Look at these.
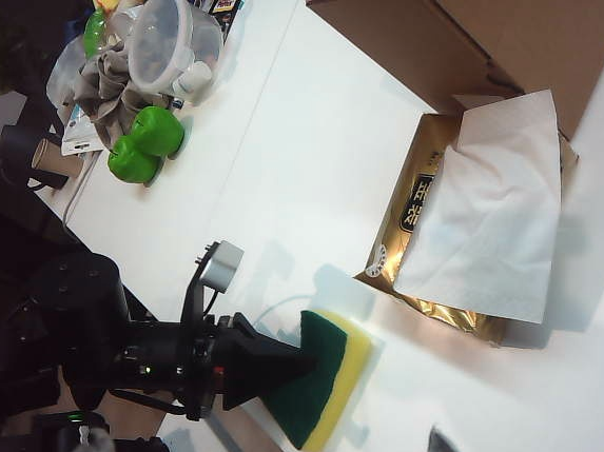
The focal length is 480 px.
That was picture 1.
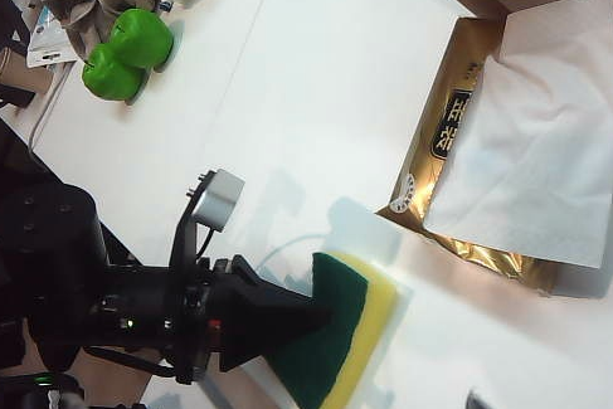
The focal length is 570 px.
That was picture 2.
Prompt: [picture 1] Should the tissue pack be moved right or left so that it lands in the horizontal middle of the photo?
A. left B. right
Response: A. left

